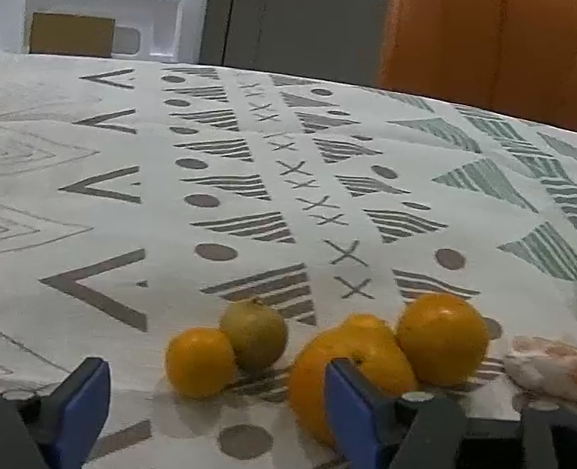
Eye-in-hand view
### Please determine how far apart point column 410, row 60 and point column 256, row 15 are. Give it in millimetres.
approx. 1036 mm

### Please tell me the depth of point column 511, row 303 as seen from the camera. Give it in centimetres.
approx. 28.1 cm

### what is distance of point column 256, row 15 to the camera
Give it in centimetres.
approx. 159.9 cm

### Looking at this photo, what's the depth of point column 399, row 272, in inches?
approx. 11.0 in

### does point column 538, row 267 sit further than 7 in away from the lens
yes

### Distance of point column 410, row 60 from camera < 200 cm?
yes

